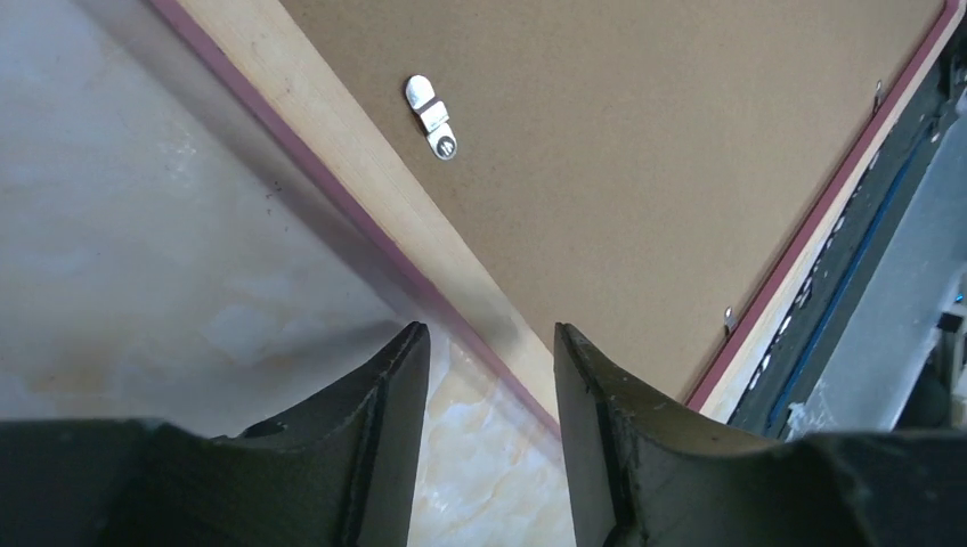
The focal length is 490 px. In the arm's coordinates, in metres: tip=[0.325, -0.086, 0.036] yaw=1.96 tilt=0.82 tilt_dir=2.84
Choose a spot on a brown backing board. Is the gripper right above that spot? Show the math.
Brown backing board: at (659, 119)
Spot straight below the gripper: (483, 332)
Offset right in the image ≈ 0.100 m
Offset up in the image ≈ 0.066 m
Image right, in the arm's axes = (cos(yaw), sin(yaw)) = (cos(1.96), sin(1.96)) = (-0.379, 0.925)
Image up, in the arm's axes = (-sin(yaw), cos(yaw)) = (-0.925, -0.379)
Move = offset right × image right + offset up × image up = 0.100 × (-0.379, 0.925) + 0.066 × (-0.925, -0.379) = (-0.099, 0.067) m
New position = tip + move = (0.325, -0.086) + (-0.099, 0.067) = (0.226, -0.019) m
Distance to move = √((-0.099)² + 0.067²) = 0.120 m
Lined up (within 0.02 m)? 0.120 ≥ 0.02, so no
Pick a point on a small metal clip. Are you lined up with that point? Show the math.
Small metal clip: at (428, 107)
Spot straight below the gripper: (483, 332)
Offset right in the image ≈ -0.013 m
Offset up in the image ≈ 0.067 m
Image right, in the arm's axes = (cos(yaw), sin(yaw)) = (cos(1.96), sin(1.96)) = (-0.379, 0.925)
Image up, in the arm's axes = (-sin(yaw), cos(yaw)) = (-0.925, -0.379)
Move = offset right × image right + offset up × image up = -0.013 × (-0.379, 0.925) + 0.067 × (-0.925, -0.379) = (-0.057, -0.037) m
New position = tip + move = (0.325, -0.086) + (-0.057, -0.037) = (0.268, -0.123) m
Distance to move = √((-0.057)² + (-0.037)²) = 0.068 m
Lined up (within 0.02 m)? 0.068 ≥ 0.02, so no
